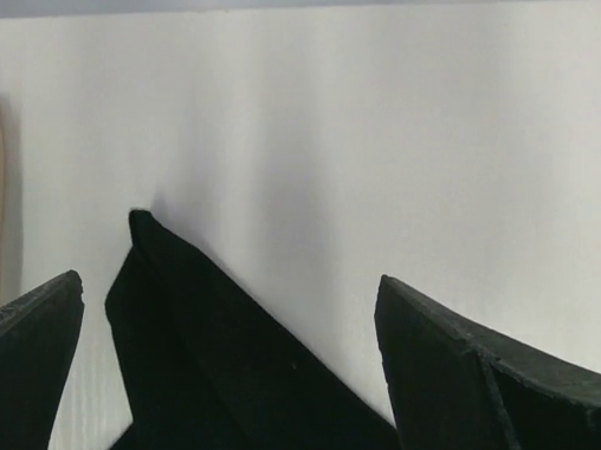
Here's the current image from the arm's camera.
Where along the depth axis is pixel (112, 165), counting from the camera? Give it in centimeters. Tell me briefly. Roughly 21.2 cm from the viewpoint.
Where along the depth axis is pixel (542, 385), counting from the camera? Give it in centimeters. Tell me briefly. Roughly 8.1 cm from the viewpoint.
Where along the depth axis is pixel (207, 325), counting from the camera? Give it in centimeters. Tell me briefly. Roughly 20.4 cm from the viewpoint.
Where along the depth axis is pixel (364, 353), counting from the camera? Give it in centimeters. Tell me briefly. Roughly 20.9 cm from the viewpoint.
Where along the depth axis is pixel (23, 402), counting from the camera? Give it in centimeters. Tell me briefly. Roughly 9.8 cm from the viewpoint.
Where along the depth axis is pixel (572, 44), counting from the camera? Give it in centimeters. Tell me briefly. Roughly 21.6 cm from the viewpoint.
